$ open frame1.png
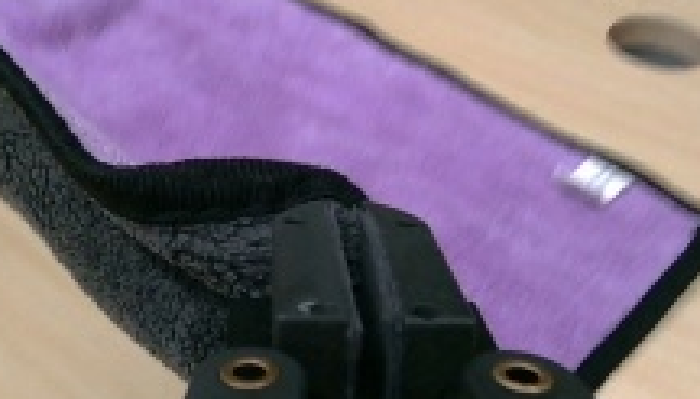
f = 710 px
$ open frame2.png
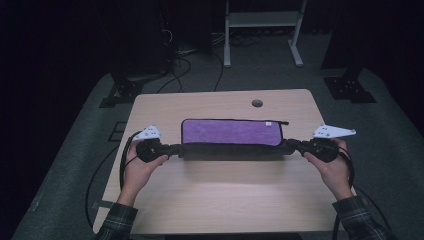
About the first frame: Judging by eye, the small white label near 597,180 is 29 cm from the camera.
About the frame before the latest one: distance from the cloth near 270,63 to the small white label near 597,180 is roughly 16 cm
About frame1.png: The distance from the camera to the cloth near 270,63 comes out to 34 cm.
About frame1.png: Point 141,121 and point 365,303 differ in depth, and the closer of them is point 365,303.
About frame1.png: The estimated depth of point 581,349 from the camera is 24 cm.
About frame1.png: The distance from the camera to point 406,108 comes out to 32 cm.
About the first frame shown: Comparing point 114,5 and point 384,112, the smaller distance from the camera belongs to point 384,112.
